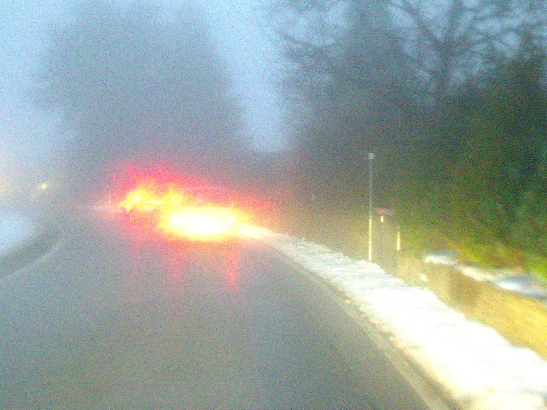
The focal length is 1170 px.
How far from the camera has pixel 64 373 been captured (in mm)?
9578

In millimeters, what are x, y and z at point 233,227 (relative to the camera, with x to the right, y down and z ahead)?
(-926, 500, 27015)

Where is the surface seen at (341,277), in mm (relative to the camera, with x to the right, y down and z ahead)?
(1089, 1160, 18741)

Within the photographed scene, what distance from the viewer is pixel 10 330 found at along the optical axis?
1229 cm

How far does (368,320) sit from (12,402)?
6027 mm

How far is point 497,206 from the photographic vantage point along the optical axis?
39.0 feet

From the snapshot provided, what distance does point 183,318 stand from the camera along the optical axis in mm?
13688

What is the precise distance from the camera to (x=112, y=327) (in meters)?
12.5

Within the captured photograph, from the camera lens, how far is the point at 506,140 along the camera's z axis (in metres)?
12.1

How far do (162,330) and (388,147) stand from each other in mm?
6344

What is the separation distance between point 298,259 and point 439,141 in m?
7.47

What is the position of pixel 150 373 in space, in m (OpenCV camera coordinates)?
(-1.02, 1.39, 9.78)

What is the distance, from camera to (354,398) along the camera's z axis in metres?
8.54

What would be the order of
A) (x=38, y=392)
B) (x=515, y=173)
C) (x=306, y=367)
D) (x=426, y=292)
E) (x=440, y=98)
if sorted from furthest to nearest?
(x=440, y=98) → (x=426, y=292) → (x=515, y=173) → (x=306, y=367) → (x=38, y=392)

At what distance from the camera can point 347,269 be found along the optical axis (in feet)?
64.3

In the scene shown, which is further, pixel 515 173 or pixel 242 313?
pixel 242 313

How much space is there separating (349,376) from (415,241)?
22.4 ft

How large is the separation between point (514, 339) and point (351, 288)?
263 inches

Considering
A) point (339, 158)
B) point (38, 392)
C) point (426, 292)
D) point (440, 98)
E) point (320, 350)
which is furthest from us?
point (339, 158)

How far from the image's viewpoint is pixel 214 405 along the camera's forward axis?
319 inches

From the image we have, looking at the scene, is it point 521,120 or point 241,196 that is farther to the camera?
point 241,196

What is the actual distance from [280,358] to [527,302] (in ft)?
7.39

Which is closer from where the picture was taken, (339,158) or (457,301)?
(457,301)
